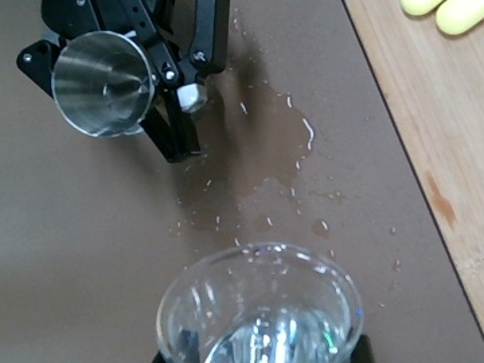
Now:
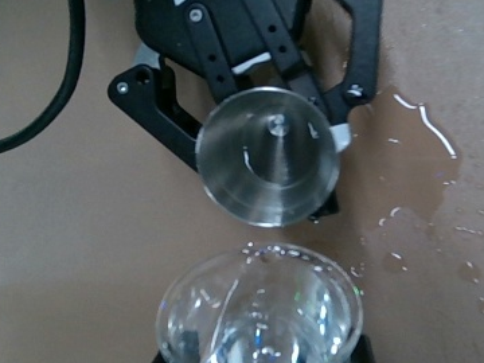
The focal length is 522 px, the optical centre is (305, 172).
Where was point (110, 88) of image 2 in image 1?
[18, 58]
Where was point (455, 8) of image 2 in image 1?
[311, 21]
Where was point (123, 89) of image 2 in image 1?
[27, 59]
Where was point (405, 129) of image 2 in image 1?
[275, 116]
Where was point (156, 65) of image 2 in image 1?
[56, 42]
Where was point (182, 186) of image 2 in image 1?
[102, 169]
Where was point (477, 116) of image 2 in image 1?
[327, 101]
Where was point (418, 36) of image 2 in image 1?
[284, 43]
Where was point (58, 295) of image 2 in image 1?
out of view
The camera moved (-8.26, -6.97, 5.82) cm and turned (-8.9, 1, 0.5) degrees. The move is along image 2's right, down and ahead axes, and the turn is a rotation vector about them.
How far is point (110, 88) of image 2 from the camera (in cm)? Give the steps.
In image 1: (18, 58)
Lens distortion: small
Without the rotation = (18, 58) rotated by (8.9, -1, -0.5) degrees = (-10, -30)
Disparity in x = -10 − 110 = -120 px
Pixels from centre = -10 − 305 = -315 px
Depth = (focal length × move right − pixels from centre × move ahead) / disparity = (522 × (-8.26) − (-315) × 5.82) / (-120) = (-4311.72 − (-1833.3)) / (-120) = -2478.42 / (-120) = 20.7 cm
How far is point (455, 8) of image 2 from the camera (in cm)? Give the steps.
In image 1: (311, 21)
Lens distortion: small
Without the rotation = (311, 21) rotated by (8.9, -1, -0.5) degrees = (300, -72)
Disparity in x = 300 − 455 = -155 px
Pixels from centre = 300 − 305 = -5 px
Depth = (focal length × move right − pixels from centre × move ahead) / disparity = (522 × (-8.26) − (-5) × 5.82) / (-155) = (-4311.72 − (-29.1)) / (-155) = -4282.62 / (-155) = 27.6 cm
